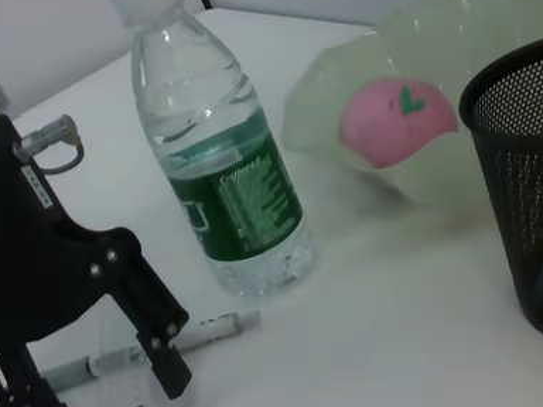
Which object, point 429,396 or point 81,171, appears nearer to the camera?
point 429,396

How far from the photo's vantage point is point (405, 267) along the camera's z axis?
1.459 feet

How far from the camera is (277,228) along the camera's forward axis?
1.457 feet

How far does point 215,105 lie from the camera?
1.347 feet

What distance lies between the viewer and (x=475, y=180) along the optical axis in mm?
445

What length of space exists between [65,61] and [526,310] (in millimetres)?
676

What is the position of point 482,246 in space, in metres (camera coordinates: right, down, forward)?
(0.108, 0.022, 0.437)

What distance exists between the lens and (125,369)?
0.455 meters

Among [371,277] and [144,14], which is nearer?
[144,14]

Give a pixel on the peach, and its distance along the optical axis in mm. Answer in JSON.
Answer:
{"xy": [388, 119], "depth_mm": 474}

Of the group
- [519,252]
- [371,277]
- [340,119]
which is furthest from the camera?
[340,119]

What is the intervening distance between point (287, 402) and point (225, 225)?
0.097 m

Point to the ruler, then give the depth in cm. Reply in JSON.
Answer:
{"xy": [120, 379], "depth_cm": 44.9}

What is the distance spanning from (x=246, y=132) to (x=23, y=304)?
0.135m

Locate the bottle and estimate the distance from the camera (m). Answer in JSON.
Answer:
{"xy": [219, 178], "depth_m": 0.422}

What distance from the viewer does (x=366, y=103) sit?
1.597ft

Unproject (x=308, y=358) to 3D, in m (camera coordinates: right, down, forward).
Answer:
(0.018, 0.075, 0.411)

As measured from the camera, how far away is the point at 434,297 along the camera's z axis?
1.367ft

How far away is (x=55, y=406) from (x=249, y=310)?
4.56 inches

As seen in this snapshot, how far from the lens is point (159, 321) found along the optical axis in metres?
0.377
